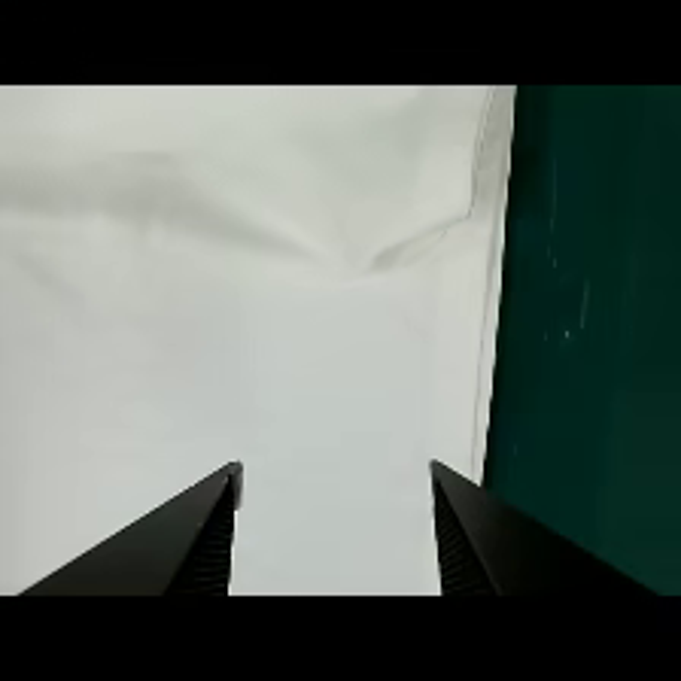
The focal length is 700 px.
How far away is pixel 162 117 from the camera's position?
0.31 m

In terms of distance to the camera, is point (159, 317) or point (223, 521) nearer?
point (223, 521)

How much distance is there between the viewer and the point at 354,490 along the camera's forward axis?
1.115ft

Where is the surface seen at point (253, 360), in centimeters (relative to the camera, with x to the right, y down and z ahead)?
(-2.0, -0.9, 33.4)

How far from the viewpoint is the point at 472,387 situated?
0.31 m

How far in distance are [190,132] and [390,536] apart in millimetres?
212

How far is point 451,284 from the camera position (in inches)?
11.96

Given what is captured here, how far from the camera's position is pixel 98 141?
1.060 feet

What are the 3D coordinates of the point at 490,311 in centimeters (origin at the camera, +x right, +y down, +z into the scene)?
(8.5, -2.9, 30.3)

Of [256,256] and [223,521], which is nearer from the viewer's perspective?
[223,521]

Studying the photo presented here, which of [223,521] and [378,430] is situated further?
[378,430]

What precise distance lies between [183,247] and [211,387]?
2.72 inches

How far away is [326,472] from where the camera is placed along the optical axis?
34.1 cm

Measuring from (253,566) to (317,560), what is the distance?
35 mm

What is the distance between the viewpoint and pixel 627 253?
283 mm

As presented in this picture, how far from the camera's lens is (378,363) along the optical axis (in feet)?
1.05

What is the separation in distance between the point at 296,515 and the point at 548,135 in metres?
0.21

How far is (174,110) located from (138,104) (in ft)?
0.06

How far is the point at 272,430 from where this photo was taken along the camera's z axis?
1.122ft

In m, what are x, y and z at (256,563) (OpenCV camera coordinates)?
(-0.020, 0.097, 0.363)

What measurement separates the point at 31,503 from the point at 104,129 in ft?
0.67
